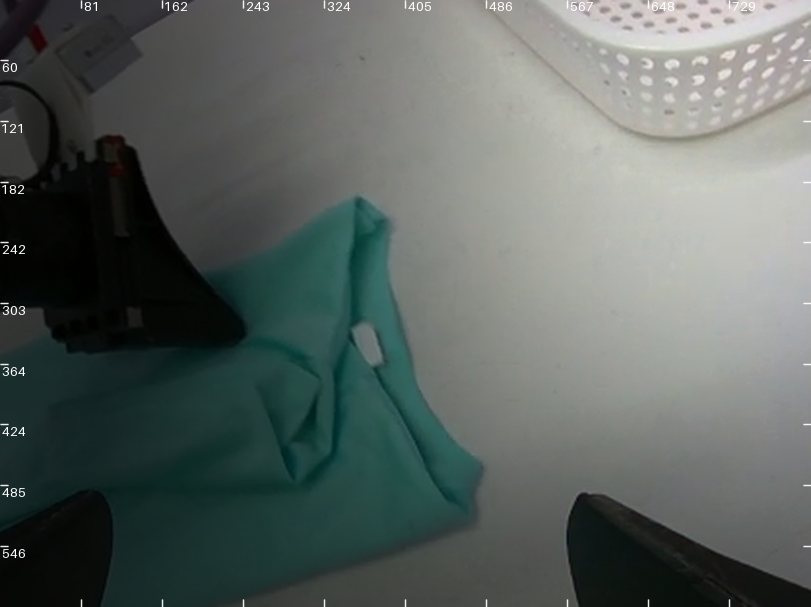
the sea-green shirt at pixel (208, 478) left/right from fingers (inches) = 2.6 to the left
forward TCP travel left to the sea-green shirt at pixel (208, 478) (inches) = 5.9
